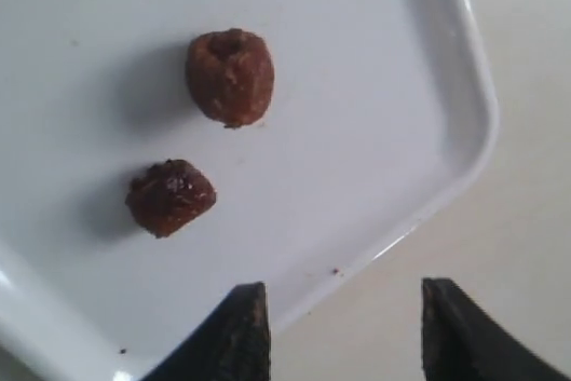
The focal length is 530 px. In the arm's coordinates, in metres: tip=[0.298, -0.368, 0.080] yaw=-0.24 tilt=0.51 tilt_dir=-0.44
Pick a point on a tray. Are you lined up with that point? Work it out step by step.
Tray: at (474, 73)
Going straight down, the gripper lands at: (225, 174)
Error right in the image ≈ 0.106 m
Error up in the image ≈ 0.025 m
Image right, in the arm's axes = (cos(yaw), sin(yaw)) = (cos(-0.24), sin(-0.24)) = (0.971, -0.238)
Image up, in the arm's axes = (-sin(yaw), cos(yaw)) = (0.238, 0.971)
Move = error right × image right + error up × image up = 0.106 × (0.971, -0.238) + 0.025 × (0.238, 0.971) = (0.109, -0.001) m
Goal = tip + move = (0.298, -0.368) + (0.109, -0.001) = (0.407, -0.369) m
Length of the move = √(0.109² + (-0.001)²) = 0.109 m
Lined up (within 0.02 m)? 0.109 ≥ 0.02, so no
